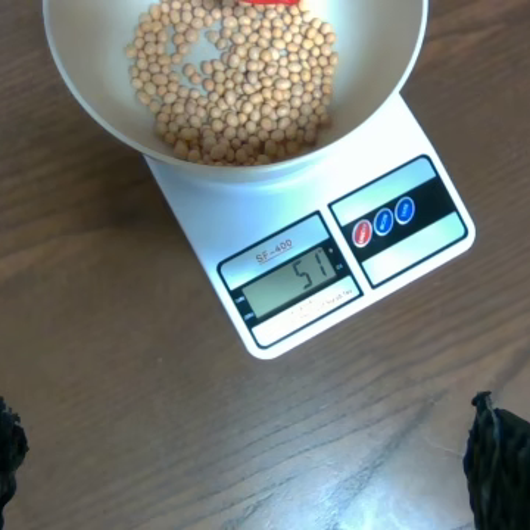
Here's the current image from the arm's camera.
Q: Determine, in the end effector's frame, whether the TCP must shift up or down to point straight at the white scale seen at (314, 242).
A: down
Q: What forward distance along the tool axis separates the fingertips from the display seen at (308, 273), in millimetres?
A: 172mm
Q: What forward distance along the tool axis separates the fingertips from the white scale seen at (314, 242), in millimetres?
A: 181mm
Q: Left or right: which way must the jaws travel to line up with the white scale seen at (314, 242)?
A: right
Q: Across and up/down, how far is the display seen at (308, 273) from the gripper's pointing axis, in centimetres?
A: right 3.4cm, down 5.1cm
